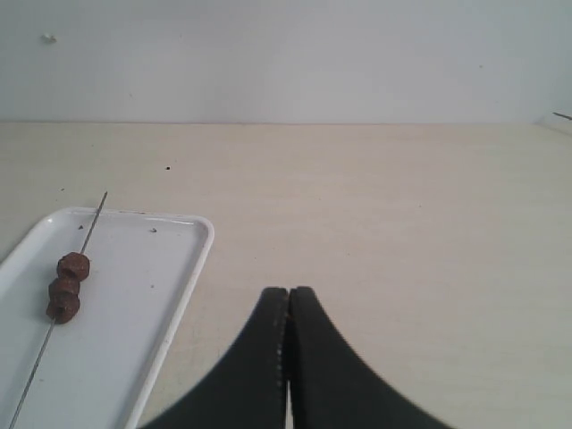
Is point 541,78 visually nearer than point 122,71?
Yes

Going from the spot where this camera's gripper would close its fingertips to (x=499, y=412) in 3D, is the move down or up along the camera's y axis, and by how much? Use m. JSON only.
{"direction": "down", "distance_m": 0.114}

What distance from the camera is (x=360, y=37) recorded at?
52.9 centimetres

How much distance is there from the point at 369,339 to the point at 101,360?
8.37 inches

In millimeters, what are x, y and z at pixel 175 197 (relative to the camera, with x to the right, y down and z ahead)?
(-125, 0, 508)

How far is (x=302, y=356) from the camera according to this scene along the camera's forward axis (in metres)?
0.083

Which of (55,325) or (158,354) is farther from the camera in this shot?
(55,325)

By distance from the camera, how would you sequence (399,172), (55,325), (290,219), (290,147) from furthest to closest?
(290,147)
(399,172)
(290,219)
(55,325)

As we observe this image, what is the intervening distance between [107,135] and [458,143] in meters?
0.475

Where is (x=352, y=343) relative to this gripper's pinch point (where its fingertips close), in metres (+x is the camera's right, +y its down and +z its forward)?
(0.053, 0.082, 0.231)

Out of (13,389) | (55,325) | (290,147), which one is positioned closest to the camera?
(13,389)

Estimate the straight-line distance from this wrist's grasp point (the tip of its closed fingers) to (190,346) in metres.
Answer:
0.264

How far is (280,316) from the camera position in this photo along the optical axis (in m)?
0.098

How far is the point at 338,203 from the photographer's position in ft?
1.582

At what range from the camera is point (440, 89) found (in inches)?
22.21

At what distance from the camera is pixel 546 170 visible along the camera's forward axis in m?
0.509

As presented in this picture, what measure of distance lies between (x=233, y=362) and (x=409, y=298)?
32.8 cm

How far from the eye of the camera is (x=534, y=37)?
506 mm

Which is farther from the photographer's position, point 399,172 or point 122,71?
point 122,71

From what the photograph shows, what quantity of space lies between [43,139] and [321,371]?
2.153 feet

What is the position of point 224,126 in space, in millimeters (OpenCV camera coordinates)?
(-85, -101, 631)

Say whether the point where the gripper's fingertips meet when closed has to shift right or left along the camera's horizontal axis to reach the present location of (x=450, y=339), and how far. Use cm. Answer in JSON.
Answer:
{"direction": "right", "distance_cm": 12.9}

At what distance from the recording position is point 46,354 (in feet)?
1.171

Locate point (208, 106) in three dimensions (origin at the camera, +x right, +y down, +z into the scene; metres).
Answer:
(-0.107, -0.128, 0.626)

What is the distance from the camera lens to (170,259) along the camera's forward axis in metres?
0.429

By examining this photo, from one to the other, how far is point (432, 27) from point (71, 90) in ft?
1.616

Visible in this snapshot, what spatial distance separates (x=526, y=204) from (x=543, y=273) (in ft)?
0.320
